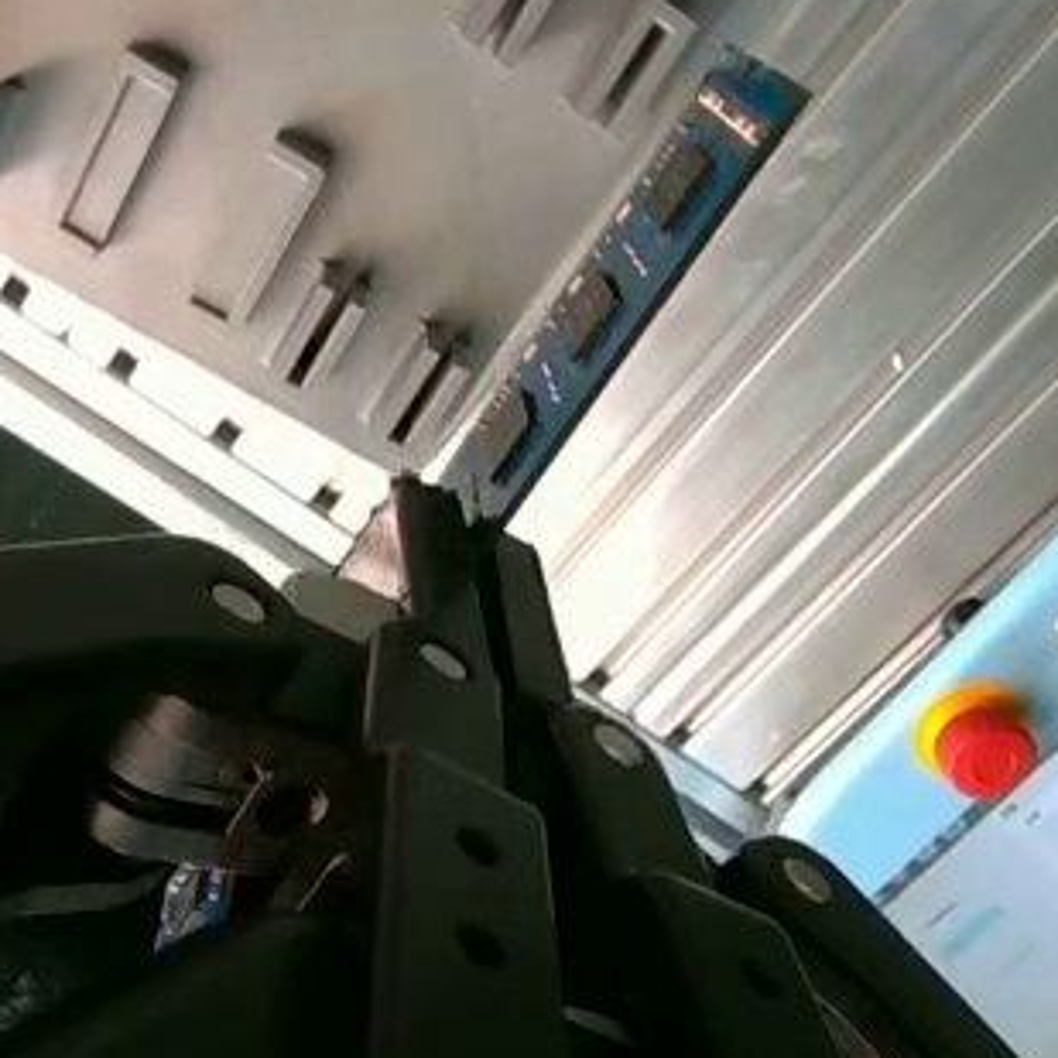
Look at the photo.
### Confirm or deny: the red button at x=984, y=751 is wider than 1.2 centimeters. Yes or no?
Yes

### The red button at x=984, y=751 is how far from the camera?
The red button at x=984, y=751 lies at roughly 0.427 meters from the camera.

